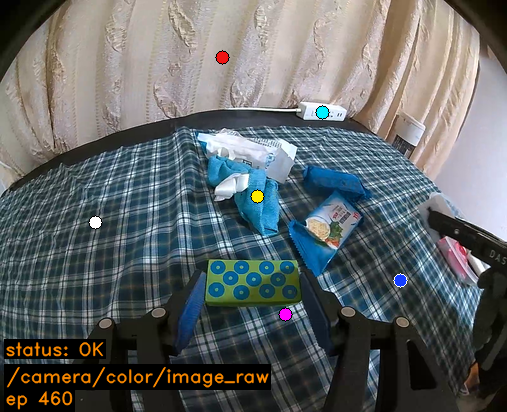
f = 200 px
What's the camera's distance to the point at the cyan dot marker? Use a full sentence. Looking through the camera, the point at the cyan dot marker is about 45.7 centimeters away.
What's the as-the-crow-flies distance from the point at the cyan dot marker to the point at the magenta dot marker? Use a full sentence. The distance of the point at the cyan dot marker from the point at the magenta dot marker is about 51.7 centimeters.
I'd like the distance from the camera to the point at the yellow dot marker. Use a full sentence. Measured from the camera, the point at the yellow dot marker is 16.2 centimeters away.
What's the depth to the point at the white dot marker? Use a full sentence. The point at the white dot marker lies at roughly 17.3 centimeters from the camera.
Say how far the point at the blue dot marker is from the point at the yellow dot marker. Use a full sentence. The distance separating the point at the blue dot marker and the point at the yellow dot marker is roughly 18.6 centimeters.
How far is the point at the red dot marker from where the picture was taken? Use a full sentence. Seen from the camera, the point at the red dot marker lies at a depth of 28.6 centimeters.
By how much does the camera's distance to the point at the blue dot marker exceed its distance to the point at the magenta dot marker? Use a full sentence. The camera's distance to the point at the blue dot marker is greater than its distance to the point at the magenta dot marker by 2.8 centimeters.
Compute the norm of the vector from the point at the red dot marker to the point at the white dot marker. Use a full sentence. Between the point at the red dot marker and the point at the white dot marker, the distance is 37.3 centimeters.
